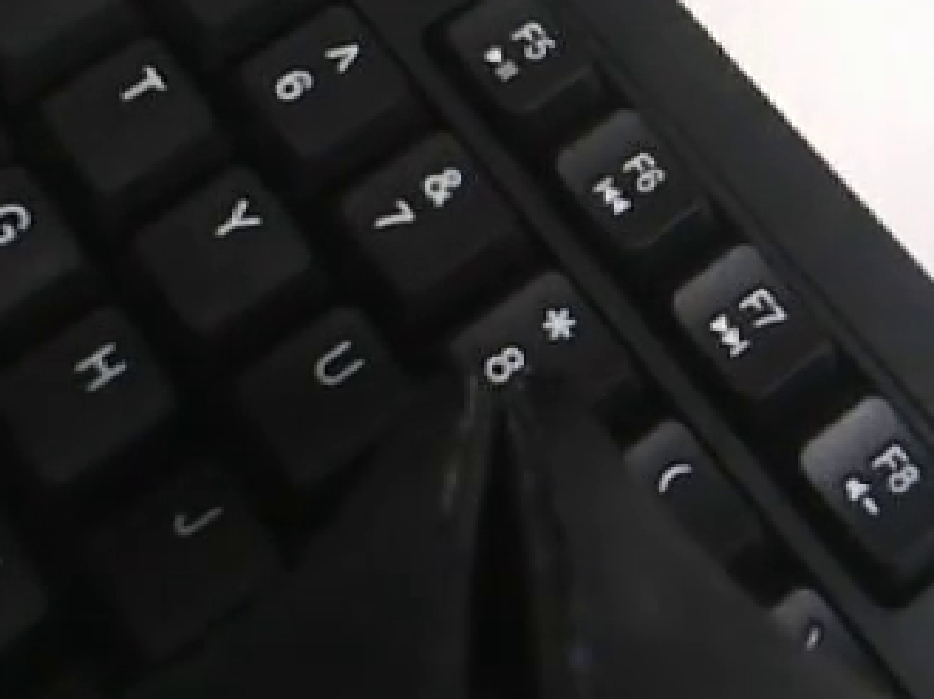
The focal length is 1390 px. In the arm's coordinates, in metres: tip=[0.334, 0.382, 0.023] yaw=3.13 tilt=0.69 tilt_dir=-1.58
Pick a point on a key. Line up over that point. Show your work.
Key: pixel (329, 97)
Where the gripper would land: (490, 554)
Gap right in the picture ≈ -0.018 m
Gap up in the picture ≈ 0.047 m
Picture right, in the arm's axes = (cos(yaw), sin(yaw)) = (cos(3.13), sin(3.13)) = (-1.000, 0.012)
Picture up, in the arm's axes = (-sin(yaw), cos(yaw)) = (-0.012, -1.000)
Move = gap right × picture right + gap up × picture up = -0.018 × (-1.000, 0.012) + 0.047 × (-0.012, -1.000) = (0.017, -0.047) m
New position = tip + move = (0.334, 0.382) + (0.017, -0.047) = (0.351, 0.335) m
Distance to move = √(0.017² + (-0.047)²) = 0.050 m
Lined up to begin with (within 0.02 m)? 0.050 ≥ 0.02, so no
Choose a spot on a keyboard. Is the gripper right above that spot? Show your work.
Keyboard: pixel (111, 72)
Where the gripper would land: (490, 554)
Gap right in the picture ≈ -0.041 m
Gap up in the picture ≈ 0.050 m
Picture right, in the arm's axes = (cos(yaw), sin(yaw)) = (cos(3.13), sin(3.13)) = (-1.000, 0.012)
Picture up, in the arm's axes = (-sin(yaw), cos(yaw)) = (-0.012, -1.000)
Move = gap right × picture right + gap up × picture up = -0.041 × (-1.000, 0.012) + 0.050 × (-0.012, -1.000) = (0.040, -0.050) m
New position = tip + move = (0.334, 0.382) + (0.040, -0.050) = (0.374, 0.332) m
Distance to move = √(0.040² + (-0.050)²) = 0.064 m
Lined up (within 0.02 m)? 0.064 ≥ 0.02, so no
